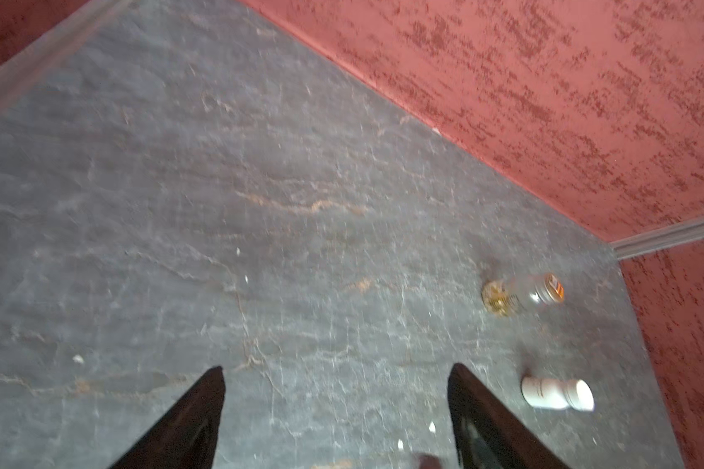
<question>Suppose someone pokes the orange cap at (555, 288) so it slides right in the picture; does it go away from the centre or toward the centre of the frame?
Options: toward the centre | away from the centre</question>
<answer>away from the centre</answer>
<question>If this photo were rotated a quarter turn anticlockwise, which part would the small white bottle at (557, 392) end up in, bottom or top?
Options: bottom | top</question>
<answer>top</answer>
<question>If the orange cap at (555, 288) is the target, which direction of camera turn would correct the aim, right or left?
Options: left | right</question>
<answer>right</answer>
